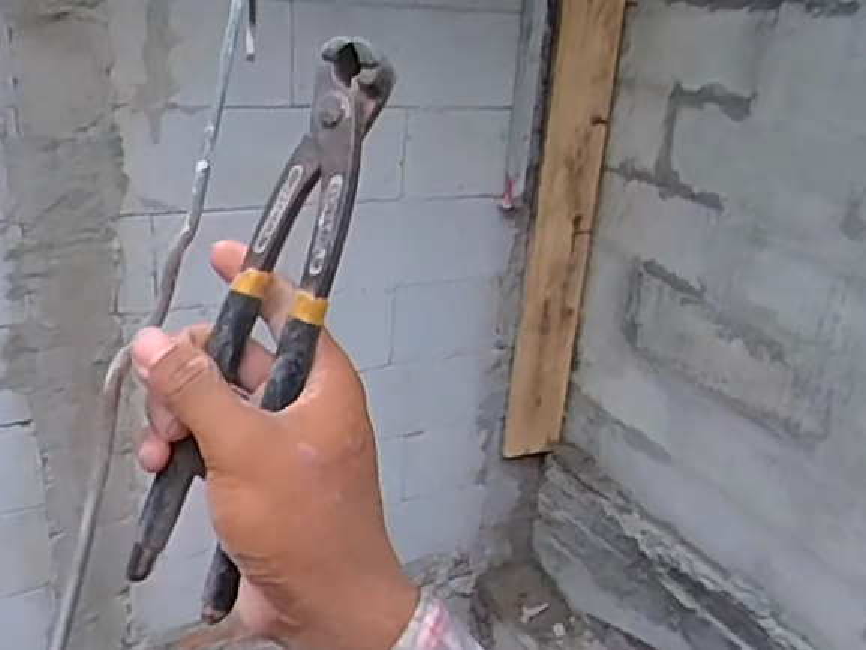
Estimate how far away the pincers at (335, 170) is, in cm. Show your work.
Edges: (383, 54), (203, 618)
True size ~ 22.2 cm
Size in pixels = sqrt((383 - 203)**2 + (618 - 54)**2) = 592 px
Focal length ~ 860 px
Depth = focal length * true size / size in pixels = 860 * 22.2 / 592 = 32.2 cm
